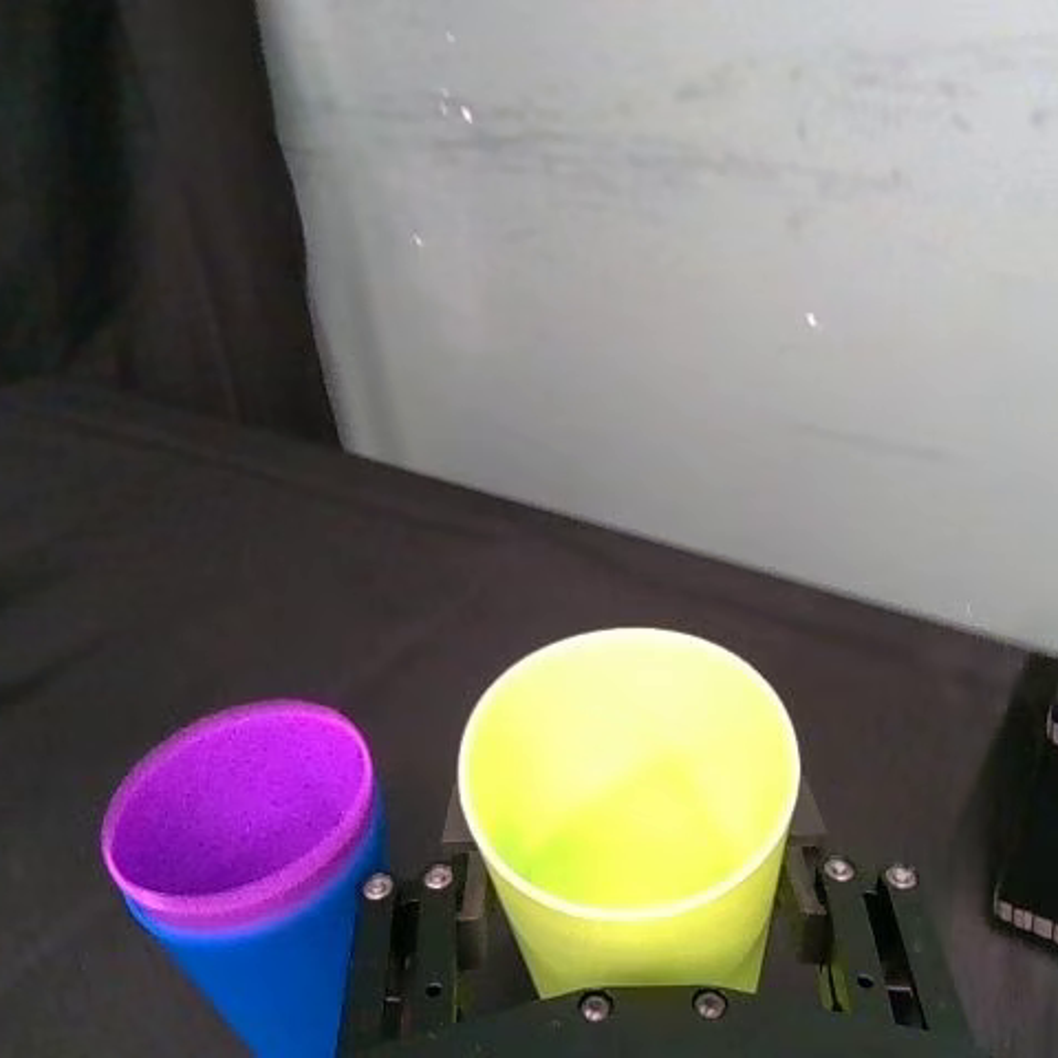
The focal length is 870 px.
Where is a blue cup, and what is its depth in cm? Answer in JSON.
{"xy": [245, 827], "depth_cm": 24.1}
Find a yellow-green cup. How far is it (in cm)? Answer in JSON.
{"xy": [633, 765], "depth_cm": 18.5}
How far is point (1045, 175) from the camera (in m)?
0.506
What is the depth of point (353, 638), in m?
0.420
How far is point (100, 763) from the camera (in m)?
0.358
